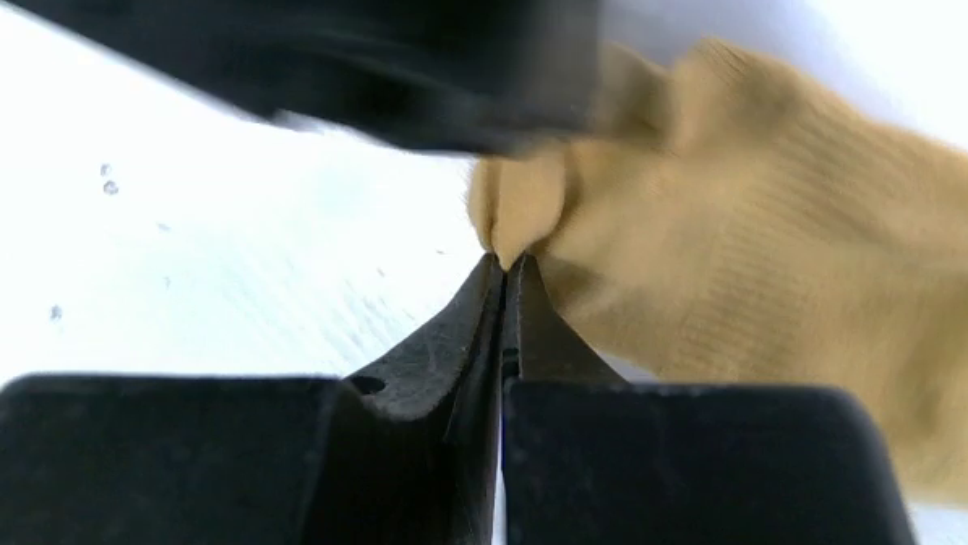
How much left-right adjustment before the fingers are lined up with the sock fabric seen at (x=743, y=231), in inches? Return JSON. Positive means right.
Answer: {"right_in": 2.1}
